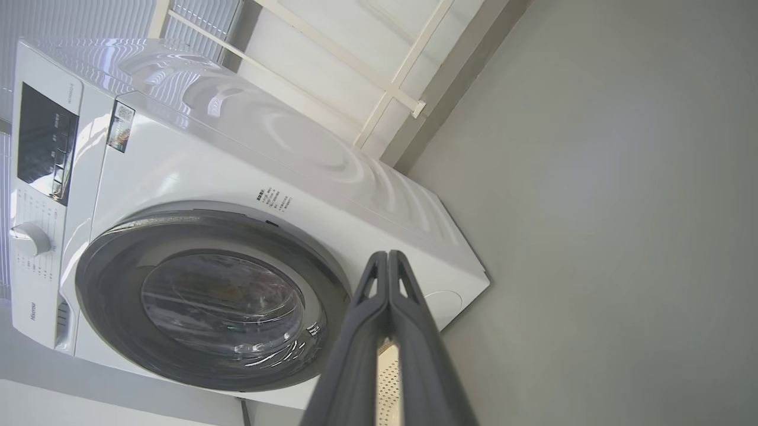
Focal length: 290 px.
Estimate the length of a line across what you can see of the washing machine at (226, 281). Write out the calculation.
Actual size ≈ 62.3 cm
Opposite edges: (202, 387), (269, 94)
Apparent size = √((269 - 202)² + (387 - 94)²) = 301 px
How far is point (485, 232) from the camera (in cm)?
68.8
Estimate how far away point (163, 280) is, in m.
0.50
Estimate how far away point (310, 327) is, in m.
0.56
